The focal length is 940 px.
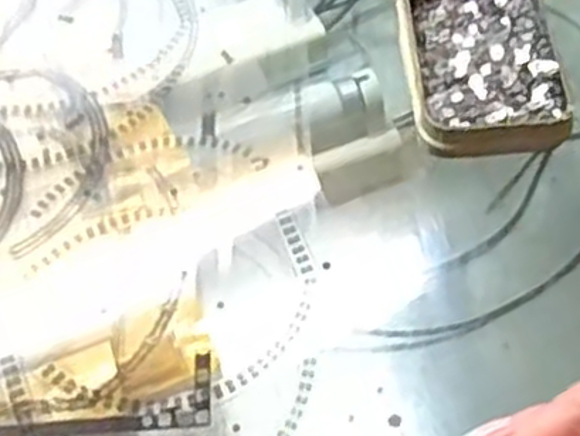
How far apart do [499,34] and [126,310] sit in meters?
0.185

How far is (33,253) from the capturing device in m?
0.330

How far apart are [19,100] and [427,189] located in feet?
0.800

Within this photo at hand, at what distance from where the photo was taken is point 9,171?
0.351m

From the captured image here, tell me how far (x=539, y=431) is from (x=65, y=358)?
0.478ft

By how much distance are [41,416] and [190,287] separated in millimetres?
57

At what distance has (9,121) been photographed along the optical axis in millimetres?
365

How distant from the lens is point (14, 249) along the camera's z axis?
1.086 feet

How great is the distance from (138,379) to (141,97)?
0.368ft

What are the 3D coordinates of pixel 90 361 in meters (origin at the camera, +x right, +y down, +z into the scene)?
(-0.060, 0.043, 0.310)

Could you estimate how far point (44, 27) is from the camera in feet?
1.296

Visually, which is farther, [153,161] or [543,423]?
[153,161]

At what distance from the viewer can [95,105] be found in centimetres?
36.7

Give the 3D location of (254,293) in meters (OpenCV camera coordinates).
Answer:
(-0.011, 0.024, 0.318)

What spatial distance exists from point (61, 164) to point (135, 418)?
0.323ft

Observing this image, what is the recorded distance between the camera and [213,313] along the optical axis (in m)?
0.316

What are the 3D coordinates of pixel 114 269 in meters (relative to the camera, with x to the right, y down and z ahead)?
(-0.056, 0.016, 0.324)

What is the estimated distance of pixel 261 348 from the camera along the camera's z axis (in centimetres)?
31.4

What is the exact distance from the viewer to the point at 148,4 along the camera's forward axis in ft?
1.305
